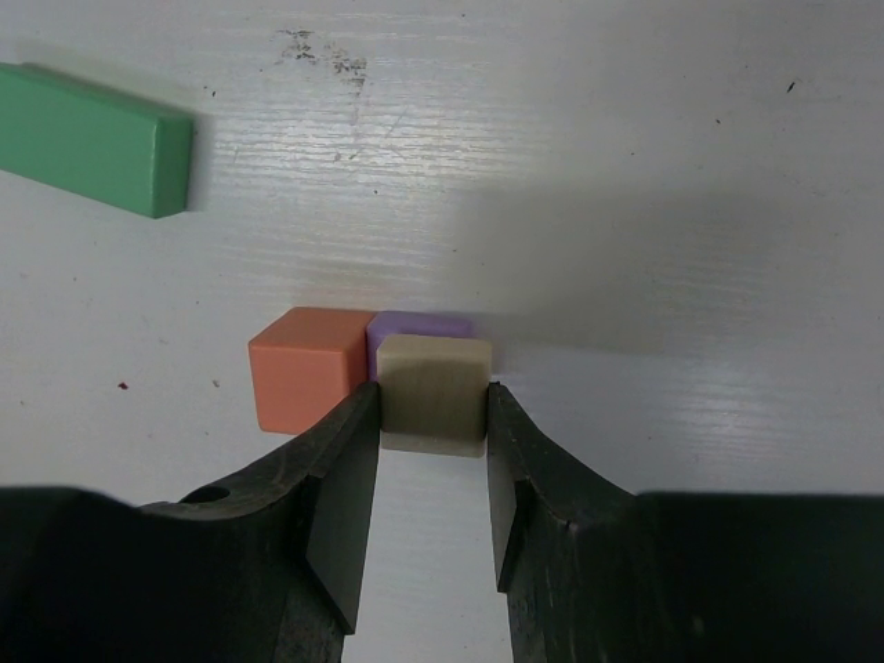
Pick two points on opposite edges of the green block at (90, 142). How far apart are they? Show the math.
Actual size ≈ 3.2 cm
Edges: (75, 193), (107, 88)
Apparent size = √((107 − 75)² + (193 − 88)²) = 110 px
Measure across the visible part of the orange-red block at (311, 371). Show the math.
Actual size ≈ 3.2 cm
Edges: (251, 368), (366, 375)
Apparent size = √((366 − 251)² + (375 − 368)²) = 115 px
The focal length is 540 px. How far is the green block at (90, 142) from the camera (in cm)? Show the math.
Depth = focal length × actual size ÷ apparent size = 540 × 3.2 ÷ 110 = 15.7 cm
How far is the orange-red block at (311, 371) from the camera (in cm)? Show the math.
Depth = focal length × actual size ÷ apparent size = 540 × 3.2 ÷ 115 = 15.0 cm
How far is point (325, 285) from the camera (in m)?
0.172
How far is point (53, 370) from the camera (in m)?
0.203
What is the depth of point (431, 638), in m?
0.218
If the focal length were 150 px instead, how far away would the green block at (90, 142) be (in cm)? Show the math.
Depth = focal length × actual size ÷ apparent size = 150 × 3.2 ÷ 110 = 4.4 cm
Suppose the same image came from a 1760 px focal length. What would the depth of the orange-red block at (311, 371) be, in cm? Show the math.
Depth = focal length × actual size ÷ apparent size = 1760 × 3.2 ÷ 115 = 49.0 cm
